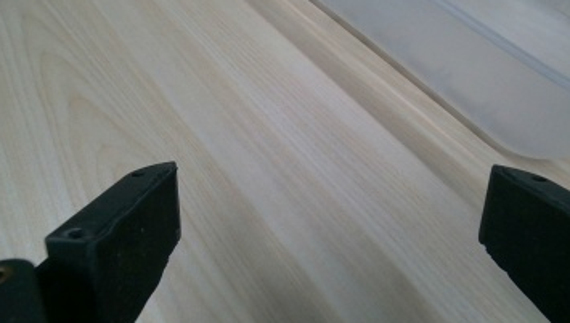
depth of the spot at pixel (119, 100)
Roughly is fine. Say it as you would aloud. -> seven inches
Work out whether the spot at pixel (490, 98) or the spot at pixel (130, 82) is the more distant one. -> the spot at pixel (130, 82)
Is the distance from the camera to the spot at pixel (256, 13) greater than the distance to the spot at pixel (20, 142)? -> yes
From where this photo was taken, how far away is the spot at pixel (138, 76)? Roughly is fine. Say it as you would aloud. -> seven inches
The spot at pixel (305, 113) is how far from the camera? Roughly is fine. Say it as you would aloud. -> seven inches
